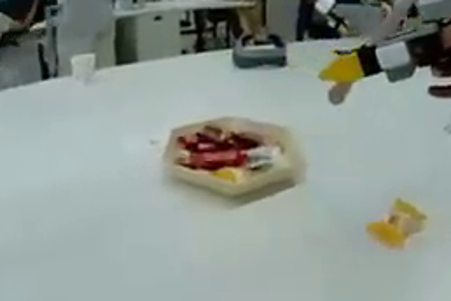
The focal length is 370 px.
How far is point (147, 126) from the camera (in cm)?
70.2
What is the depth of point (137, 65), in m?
1.14
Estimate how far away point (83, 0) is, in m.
2.10
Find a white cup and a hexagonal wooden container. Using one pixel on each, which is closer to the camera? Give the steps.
White cup: pixel (84, 60), depth ≈ 95.1 cm
Hexagonal wooden container: pixel (285, 172), depth ≈ 49.6 cm
Compare the depths: 49.6 < 95.1
Closer to the camera: hexagonal wooden container
